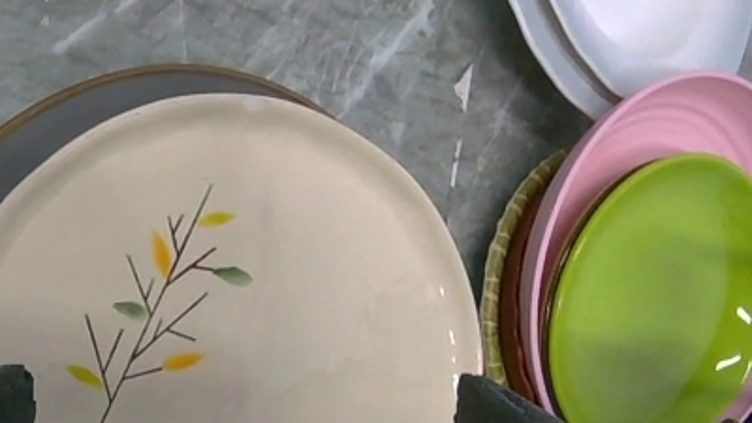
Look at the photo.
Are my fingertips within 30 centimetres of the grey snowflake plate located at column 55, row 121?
yes
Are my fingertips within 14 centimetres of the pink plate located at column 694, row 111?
no
